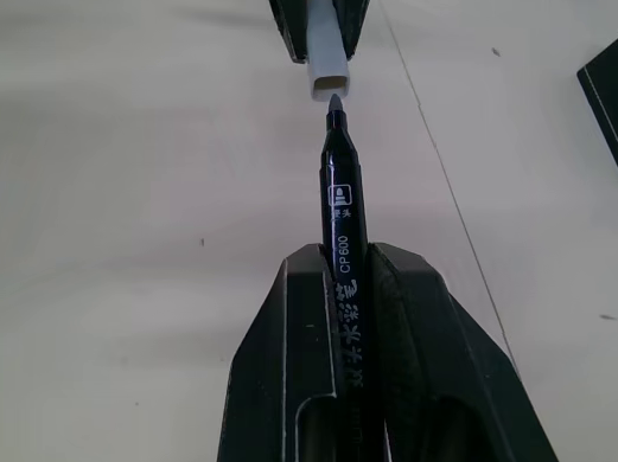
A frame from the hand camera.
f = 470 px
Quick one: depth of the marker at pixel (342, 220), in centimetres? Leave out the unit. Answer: 9.6
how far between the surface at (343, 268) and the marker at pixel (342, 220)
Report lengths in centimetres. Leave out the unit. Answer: 1.1
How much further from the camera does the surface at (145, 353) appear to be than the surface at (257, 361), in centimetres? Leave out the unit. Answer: 12.4
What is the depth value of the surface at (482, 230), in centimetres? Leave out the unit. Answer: 28.7
